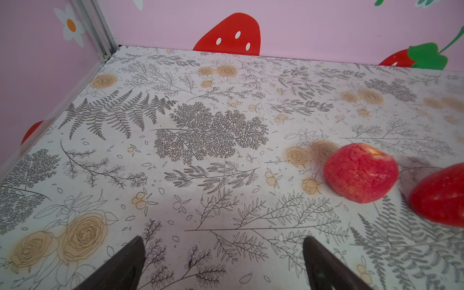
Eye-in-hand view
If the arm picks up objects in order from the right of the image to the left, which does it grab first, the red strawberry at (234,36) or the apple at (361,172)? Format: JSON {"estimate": "the apple"}
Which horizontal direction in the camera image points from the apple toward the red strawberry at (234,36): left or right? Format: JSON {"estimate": "left"}
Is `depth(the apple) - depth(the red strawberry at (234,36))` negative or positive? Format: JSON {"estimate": "negative"}
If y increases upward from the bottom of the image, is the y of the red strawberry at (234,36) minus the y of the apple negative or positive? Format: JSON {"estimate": "positive"}
